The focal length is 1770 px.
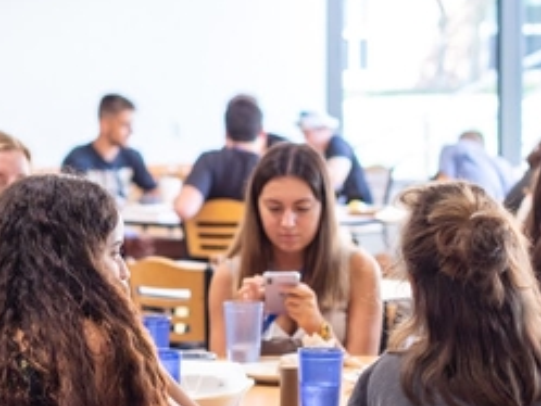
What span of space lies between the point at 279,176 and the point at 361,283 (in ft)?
1.06

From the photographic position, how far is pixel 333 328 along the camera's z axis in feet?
13.7

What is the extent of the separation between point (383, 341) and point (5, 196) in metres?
2.17

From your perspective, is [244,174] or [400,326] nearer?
[400,326]

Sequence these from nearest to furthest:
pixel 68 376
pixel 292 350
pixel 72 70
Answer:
pixel 68 376
pixel 292 350
pixel 72 70

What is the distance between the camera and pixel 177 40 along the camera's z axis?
11.4m

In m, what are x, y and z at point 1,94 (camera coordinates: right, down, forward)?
(-1.59, -0.64, 10.54)

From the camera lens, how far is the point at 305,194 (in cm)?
422

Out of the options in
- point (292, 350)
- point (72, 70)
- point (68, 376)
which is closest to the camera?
point (68, 376)

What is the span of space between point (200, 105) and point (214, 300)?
719 centimetres

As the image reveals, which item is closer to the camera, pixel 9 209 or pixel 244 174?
pixel 9 209

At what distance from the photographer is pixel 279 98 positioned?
11.9 m

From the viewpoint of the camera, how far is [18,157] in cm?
445

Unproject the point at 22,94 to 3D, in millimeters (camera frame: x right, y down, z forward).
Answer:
(-1474, -648, 10639)

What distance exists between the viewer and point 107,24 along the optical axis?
11068mm

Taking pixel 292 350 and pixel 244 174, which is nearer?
pixel 292 350

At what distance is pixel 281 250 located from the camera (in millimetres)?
4298

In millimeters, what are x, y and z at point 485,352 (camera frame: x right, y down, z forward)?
(311, 217, 2545)

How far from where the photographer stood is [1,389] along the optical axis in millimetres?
2428

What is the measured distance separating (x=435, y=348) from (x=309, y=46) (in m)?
9.61

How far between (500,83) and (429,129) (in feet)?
2.21

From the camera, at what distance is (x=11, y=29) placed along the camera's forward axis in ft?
34.8

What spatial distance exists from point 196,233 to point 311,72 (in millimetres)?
4630
